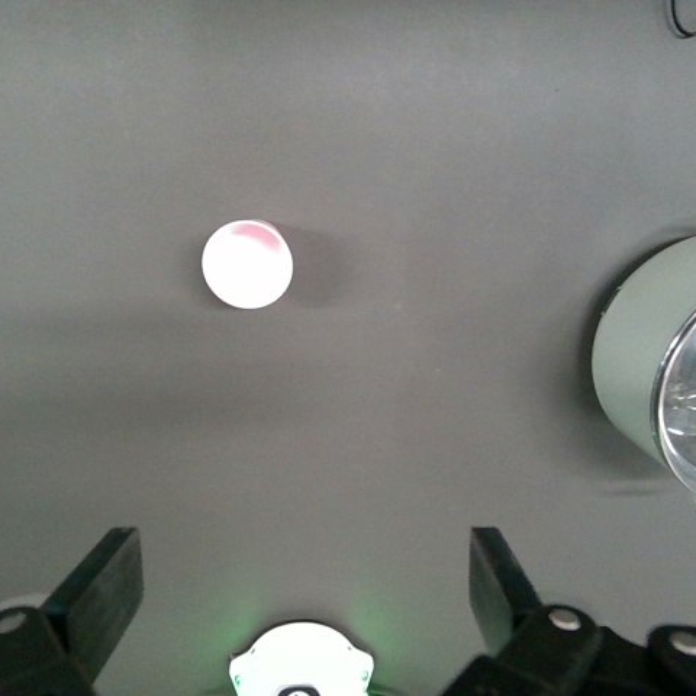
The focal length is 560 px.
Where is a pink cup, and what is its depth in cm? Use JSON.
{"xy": [247, 266], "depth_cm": 49.3}
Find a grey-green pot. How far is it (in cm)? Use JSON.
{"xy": [632, 350], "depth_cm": 52.8}
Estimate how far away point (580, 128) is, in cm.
53.7
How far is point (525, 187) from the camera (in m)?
0.552
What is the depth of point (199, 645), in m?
0.716
